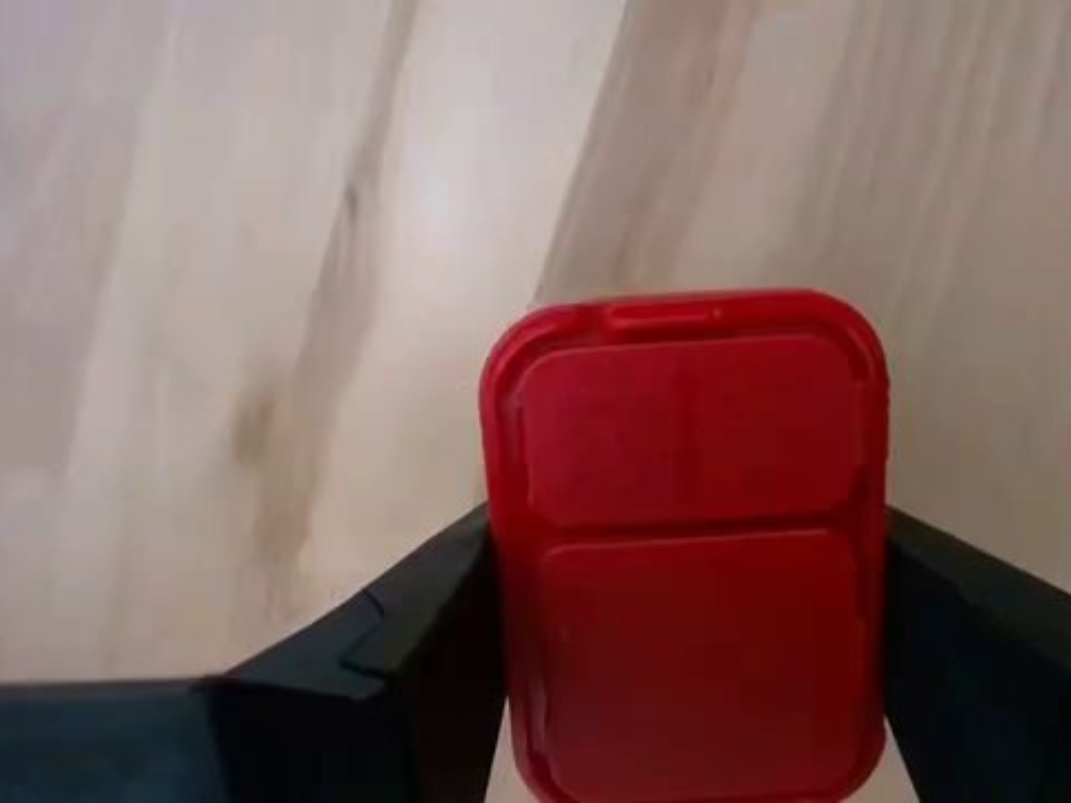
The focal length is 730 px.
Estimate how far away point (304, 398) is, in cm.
16.4
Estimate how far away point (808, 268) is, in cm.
16.0
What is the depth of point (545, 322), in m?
0.08
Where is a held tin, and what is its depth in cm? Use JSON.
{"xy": [688, 547], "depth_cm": 8.4}
